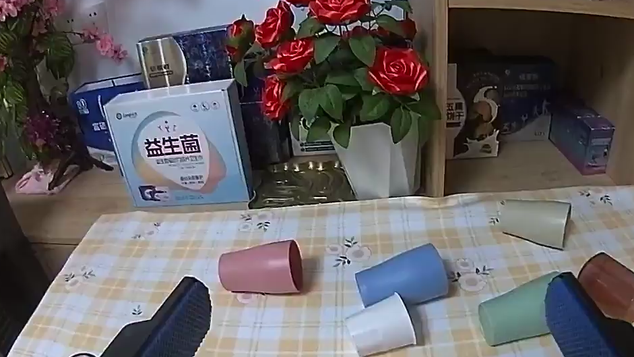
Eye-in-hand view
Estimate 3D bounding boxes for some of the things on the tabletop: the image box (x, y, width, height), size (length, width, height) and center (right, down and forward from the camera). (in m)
- red plastic cup: [218, 240, 84, 54]; [0.112, 0.049, 0.070]; [-0.076, 0.129, 0.539] m

